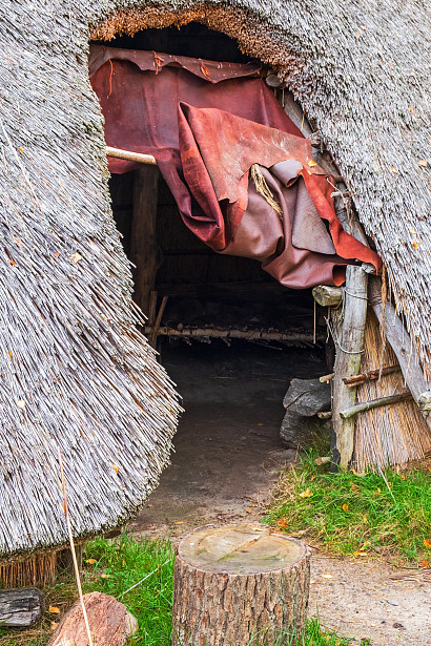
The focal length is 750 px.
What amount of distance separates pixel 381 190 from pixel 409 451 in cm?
169

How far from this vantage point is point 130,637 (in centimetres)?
307

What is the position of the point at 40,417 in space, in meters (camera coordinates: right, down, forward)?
(-0.70, 0.38, 3.03)

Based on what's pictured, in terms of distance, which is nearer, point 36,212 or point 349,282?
point 36,212

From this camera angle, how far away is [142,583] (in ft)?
12.0

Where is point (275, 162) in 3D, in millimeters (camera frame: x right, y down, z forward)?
(389, -1035, 4829)

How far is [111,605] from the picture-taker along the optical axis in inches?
124

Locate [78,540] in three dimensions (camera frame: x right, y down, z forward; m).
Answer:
(-0.55, 0.88, 3.03)

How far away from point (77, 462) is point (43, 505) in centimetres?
22

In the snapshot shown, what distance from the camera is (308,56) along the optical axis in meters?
4.82

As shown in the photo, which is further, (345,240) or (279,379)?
(279,379)

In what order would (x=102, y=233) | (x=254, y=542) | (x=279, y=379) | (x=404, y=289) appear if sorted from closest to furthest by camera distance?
1. (x=254, y=542)
2. (x=102, y=233)
3. (x=404, y=289)
4. (x=279, y=379)

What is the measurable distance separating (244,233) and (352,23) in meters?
1.74

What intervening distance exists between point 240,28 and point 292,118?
26.6 inches

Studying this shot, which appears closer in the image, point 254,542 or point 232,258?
point 254,542

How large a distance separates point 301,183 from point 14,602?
2.97 metres

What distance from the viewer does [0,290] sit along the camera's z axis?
10.5 feet

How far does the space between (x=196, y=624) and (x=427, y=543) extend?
2.01 meters

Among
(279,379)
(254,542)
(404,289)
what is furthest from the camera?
(279,379)

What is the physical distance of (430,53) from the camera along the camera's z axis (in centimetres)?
552

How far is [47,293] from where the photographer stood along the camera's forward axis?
10.7ft

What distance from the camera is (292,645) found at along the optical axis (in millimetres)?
2804

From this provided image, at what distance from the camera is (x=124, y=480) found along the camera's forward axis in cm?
307
